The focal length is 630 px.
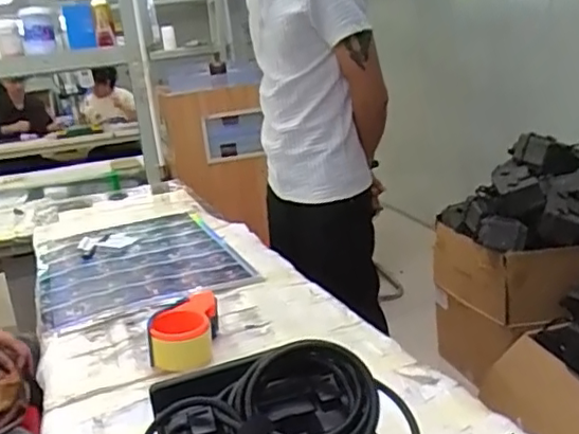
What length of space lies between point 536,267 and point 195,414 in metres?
1.355

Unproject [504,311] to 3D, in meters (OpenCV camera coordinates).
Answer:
(0.598, 0.264, 1.741)

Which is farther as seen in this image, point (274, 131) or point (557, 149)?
point (557, 149)

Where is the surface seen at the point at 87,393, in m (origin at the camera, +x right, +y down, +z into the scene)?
(-0.259, 0.225, 0.804)

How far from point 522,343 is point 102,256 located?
1104 millimetres

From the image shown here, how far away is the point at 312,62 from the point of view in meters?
1.346

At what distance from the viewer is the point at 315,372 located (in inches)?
22.41

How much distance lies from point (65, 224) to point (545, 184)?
1.389 m

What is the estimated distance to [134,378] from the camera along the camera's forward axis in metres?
0.823

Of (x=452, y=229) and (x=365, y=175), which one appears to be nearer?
(x=365, y=175)

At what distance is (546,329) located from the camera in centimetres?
170.2

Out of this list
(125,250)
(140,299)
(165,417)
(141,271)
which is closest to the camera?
(165,417)

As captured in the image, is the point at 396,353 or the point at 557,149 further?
the point at 557,149

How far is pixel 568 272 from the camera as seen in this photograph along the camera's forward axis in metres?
1.658

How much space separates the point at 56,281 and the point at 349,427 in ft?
3.064

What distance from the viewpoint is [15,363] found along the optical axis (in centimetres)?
126.6

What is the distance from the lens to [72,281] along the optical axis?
123.5cm

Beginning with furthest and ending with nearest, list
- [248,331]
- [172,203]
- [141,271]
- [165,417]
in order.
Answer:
[172,203] → [141,271] → [248,331] → [165,417]

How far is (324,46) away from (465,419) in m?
0.869

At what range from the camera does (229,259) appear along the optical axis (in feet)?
4.064

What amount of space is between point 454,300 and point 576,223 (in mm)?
435

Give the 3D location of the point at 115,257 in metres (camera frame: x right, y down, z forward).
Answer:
(-0.364, 0.085, 1.315)

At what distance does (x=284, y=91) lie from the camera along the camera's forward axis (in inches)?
54.24
